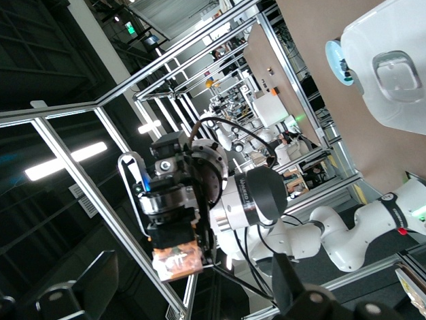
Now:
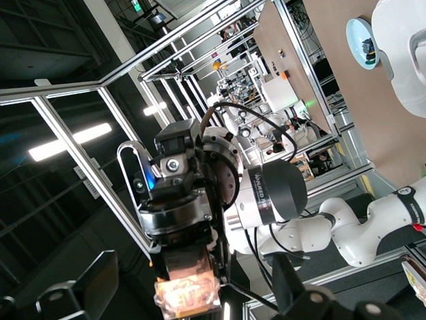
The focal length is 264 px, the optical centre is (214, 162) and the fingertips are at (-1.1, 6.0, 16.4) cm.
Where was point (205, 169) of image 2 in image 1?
[192, 170]
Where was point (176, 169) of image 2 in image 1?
[167, 169]
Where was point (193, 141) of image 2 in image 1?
[181, 148]
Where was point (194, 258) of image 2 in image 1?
[181, 232]
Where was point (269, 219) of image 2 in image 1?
[254, 219]
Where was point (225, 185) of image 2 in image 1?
[211, 186]
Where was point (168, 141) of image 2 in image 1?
[161, 148]
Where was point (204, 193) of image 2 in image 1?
[192, 190]
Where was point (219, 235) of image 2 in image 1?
[202, 219]
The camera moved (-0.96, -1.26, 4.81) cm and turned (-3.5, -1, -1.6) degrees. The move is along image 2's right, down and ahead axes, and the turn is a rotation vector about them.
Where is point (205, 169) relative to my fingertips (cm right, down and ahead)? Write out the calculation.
In image 1: (192, 170)
Lens distortion: small
Without the rotation = (192, 170) rotated by (3.5, 1, 1.6) degrees = (197, 153)
Disparity in y = 153 - 169 = -16 px
Pixels from centre = 153 - 162 = -9 px
Depth = (focal length * move down - pixels from centre * move ahead) / disparity = (264 * (-1.26) - (-9) * 4.81) / (-16) = (-332.64 - (-43.29)) / (-16) = -289.35 / (-16) = 18.1 cm
Right of the camera = (x - centre x) * depth / focal length = (205 - 214) * 18.1 / 264 = -0.6 cm
Down from the camera = (y - centre y) * depth / focal length = (169 - 162) * 18.1 / 264 = 0.5 cm
From the fingertips = (right, down, depth) - fingertips = (-0.6, 0.5, 18.1) - (-1.1, 6.0, 16.4) = (0.5, -5.5, 1.7) cm
Between the fingers? no
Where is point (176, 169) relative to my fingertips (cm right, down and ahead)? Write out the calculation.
In image 1: (167, 169)
Lens distortion: small, but the point shifts too little to triangulate reliably
Depth by eye ~ 15.5 cm
Right of the camera = (x - centre x) * depth / focal length = (176 - 214) * 15.5 / 264 = -2.2 cm
Down from the camera = (y - centre y) * depth / focal length = (169 - 162) * 15.5 / 264 = 0.4 cm
From the fingertips = (right, down, depth) - fingertips = (-2.2, 0.4, 15.5) - (-1.1, 6.0, 16.4) = (-1.1, -5.6, -0.9) cm
Between the fingers? no
